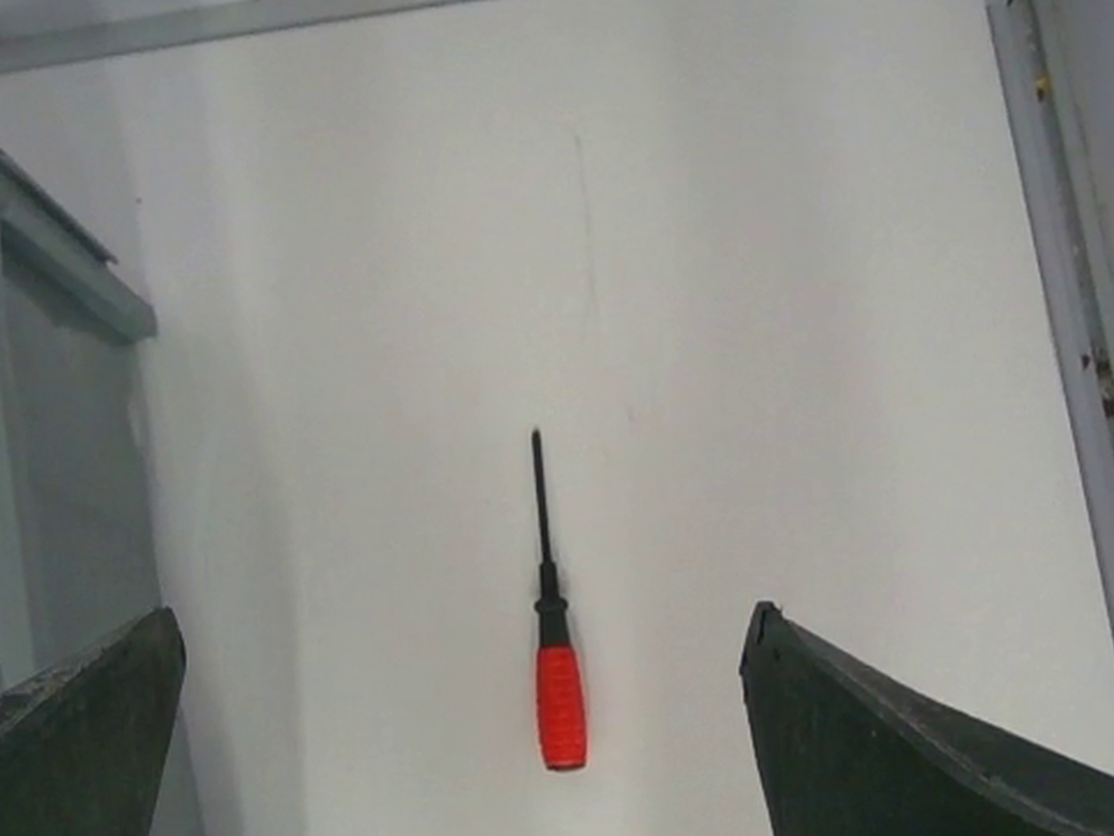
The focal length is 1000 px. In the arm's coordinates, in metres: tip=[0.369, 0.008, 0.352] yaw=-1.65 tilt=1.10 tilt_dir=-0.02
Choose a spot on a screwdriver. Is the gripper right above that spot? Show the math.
Screwdriver: pixel (558, 664)
Where the gripper would land: (553, 692)
Error right in the image ~ 0.002 m
Error up in the image ~ 0.012 m
Image right, in the arm's axes = (cos(yaw), sin(yaw)) = (cos(-1.65), sin(-1.65)) = (-0.079, -0.997)
Image up, in the arm's axes = (-sin(yaw), cos(yaw)) = (0.997, -0.079)
Move = error right * image right + error up * image up = 0.002 * (-0.079, -0.997) + 0.012 * (0.997, -0.079) = (0.012, -0.003) m
Target = tip + move = (0.369, 0.008) + (0.012, -0.003) = (0.381, 0.005) m
Length of the move = sqrt(0.012**2 + (-0.003)**2) = 0.012 m
Lined up (within 0.02 m)? 0.012 < 0.02, so yes
